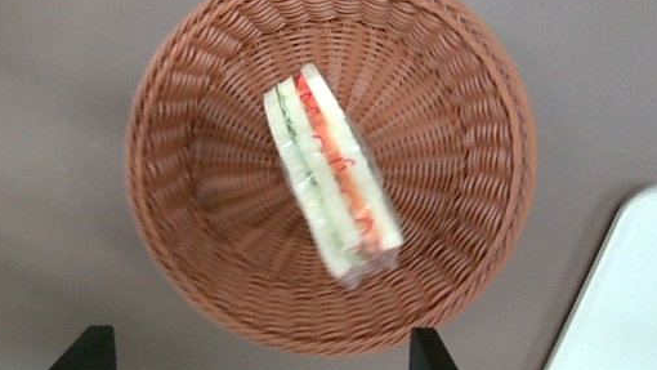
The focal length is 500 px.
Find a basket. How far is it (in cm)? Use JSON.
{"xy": [197, 232], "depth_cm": 40.6}
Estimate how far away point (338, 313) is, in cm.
41.1
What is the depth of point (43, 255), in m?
0.439
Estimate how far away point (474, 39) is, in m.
0.326
